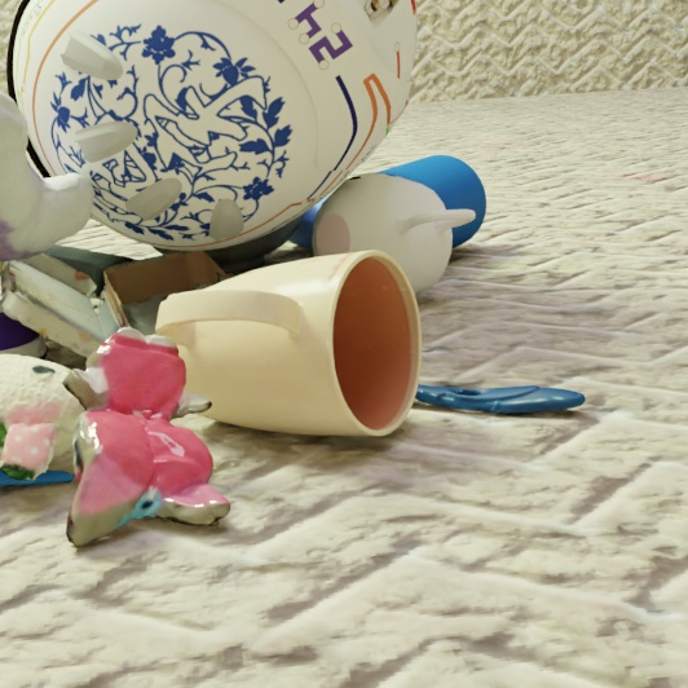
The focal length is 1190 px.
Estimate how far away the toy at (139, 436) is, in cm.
49.4
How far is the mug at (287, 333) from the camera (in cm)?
55.2
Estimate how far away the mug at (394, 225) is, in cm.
79.7
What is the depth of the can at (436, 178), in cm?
93.9
